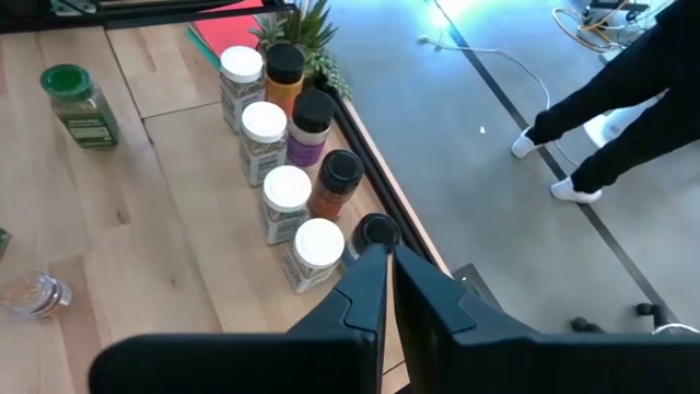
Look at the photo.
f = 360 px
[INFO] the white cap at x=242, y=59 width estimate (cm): 4.4
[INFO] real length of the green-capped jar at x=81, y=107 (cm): 10.9
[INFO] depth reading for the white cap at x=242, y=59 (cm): 39.5
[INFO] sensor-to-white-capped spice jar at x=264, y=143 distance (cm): 37.4
